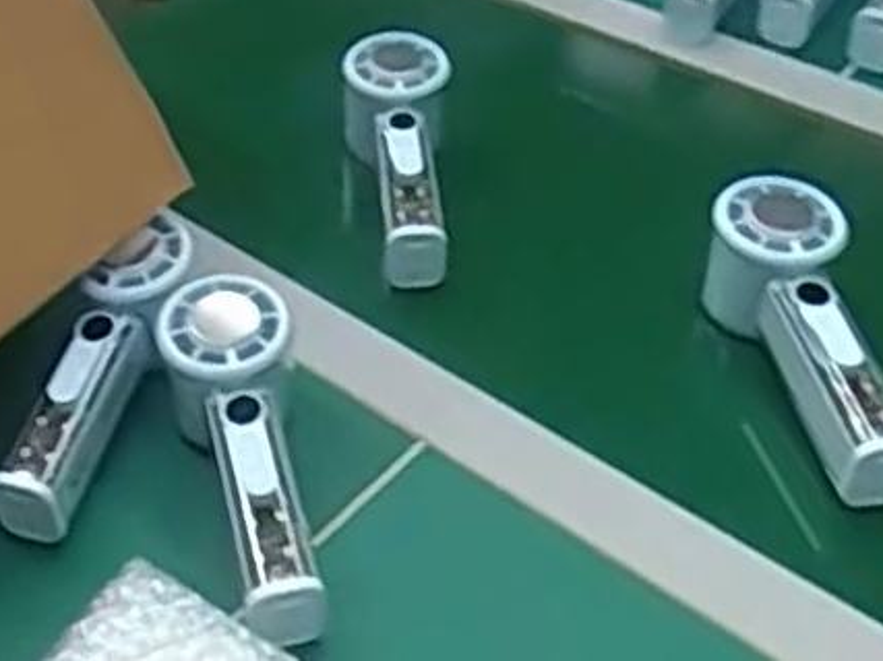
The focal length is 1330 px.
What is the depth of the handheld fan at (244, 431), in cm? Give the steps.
Edges: (204, 276), (310, 643)
Real size ≈ 15.9 cm
Apparent size = √((310 - 204)² + (643 - 276)²) = 382 px
Depth = focal length · real size / apparent size = 1330 · 15.9 / 382 = 55.4 cm
